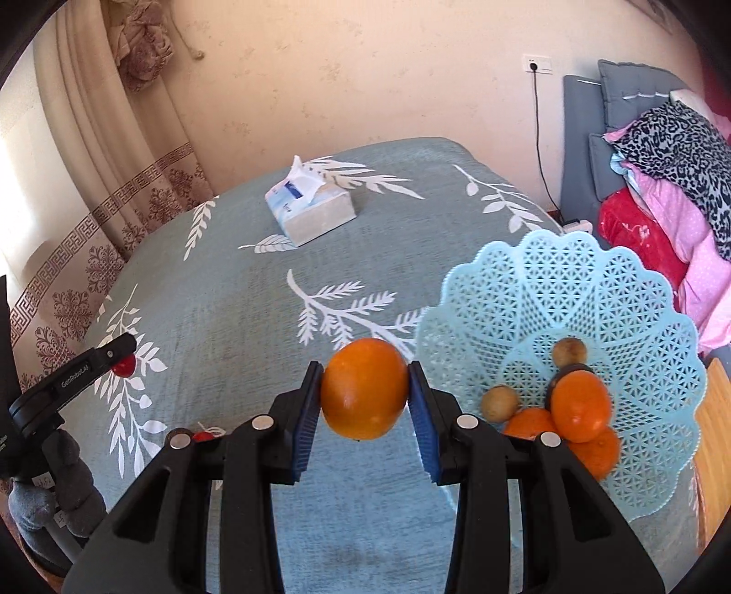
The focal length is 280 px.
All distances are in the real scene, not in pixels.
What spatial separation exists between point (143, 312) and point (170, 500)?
1.413 feet

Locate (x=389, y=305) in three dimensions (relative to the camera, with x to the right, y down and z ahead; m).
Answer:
(0.025, 0.005, 0.253)

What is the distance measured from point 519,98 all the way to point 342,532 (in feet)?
4.758

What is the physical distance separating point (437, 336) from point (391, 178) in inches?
12.60

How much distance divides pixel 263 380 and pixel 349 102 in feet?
3.404

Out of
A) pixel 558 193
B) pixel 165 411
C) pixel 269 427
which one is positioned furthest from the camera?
pixel 558 193

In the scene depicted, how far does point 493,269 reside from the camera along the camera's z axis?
19.3 centimetres

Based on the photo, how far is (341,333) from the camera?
244 mm

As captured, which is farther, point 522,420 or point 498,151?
point 498,151

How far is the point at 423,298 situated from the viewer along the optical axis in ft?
0.817

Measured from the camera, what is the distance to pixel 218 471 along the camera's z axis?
62mm

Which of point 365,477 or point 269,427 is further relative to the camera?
point 365,477

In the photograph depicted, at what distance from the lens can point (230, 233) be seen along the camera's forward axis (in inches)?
16.67

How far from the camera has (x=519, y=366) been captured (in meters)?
0.179

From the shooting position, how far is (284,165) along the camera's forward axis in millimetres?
1015

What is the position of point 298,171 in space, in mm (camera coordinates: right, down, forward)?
(-93, -188, 374)

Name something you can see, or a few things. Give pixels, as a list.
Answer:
- wooden seat (715, 411)
- pale blue lattice basket (608, 293)

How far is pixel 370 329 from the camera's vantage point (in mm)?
240
